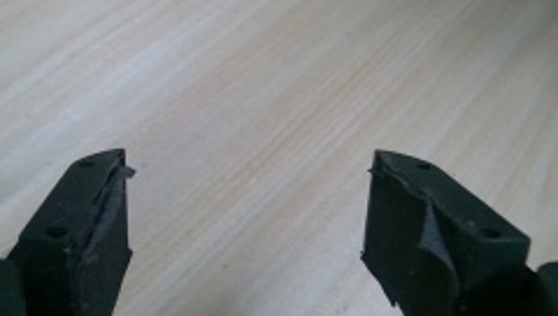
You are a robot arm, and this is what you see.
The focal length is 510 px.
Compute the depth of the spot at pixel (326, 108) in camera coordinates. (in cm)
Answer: 19.2 centimeters
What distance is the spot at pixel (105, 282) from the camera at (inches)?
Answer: 3.2 inches
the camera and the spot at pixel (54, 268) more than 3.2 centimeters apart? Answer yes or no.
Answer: Yes
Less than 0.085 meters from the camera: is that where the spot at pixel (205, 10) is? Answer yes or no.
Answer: No
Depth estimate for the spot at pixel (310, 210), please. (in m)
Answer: 0.169 meters
